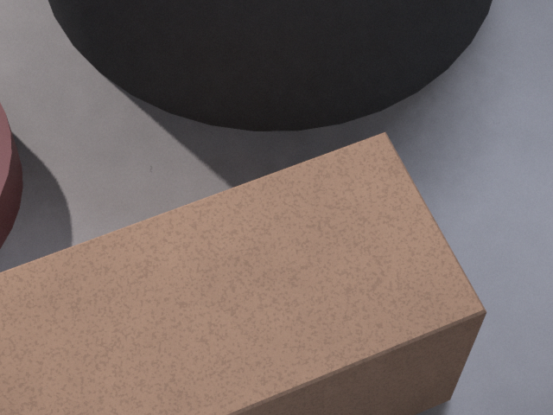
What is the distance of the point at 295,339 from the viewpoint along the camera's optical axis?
33.8 cm

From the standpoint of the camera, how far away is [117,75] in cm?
46.1

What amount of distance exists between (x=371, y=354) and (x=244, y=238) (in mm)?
51

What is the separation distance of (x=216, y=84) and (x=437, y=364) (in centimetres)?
13.5

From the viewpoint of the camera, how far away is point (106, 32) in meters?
0.438

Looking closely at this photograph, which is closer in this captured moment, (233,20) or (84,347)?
(84,347)

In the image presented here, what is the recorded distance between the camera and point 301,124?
45.6cm

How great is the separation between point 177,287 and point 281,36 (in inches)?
4.13

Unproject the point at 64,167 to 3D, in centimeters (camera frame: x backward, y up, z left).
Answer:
(-45.0, 1.5, 7.9)

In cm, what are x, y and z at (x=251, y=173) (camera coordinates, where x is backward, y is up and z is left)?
(-45.0, 1.3, 1.0)

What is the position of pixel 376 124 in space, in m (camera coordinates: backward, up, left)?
(-0.462, 0.032, -0.038)

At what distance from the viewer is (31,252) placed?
0.433m

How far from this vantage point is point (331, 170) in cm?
36.5

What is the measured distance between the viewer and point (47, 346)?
13.20 inches

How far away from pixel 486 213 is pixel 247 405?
0.153 m

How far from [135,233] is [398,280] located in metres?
0.078

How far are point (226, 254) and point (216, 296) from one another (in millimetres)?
14

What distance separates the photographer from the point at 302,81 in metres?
0.430

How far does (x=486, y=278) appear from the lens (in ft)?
1.413
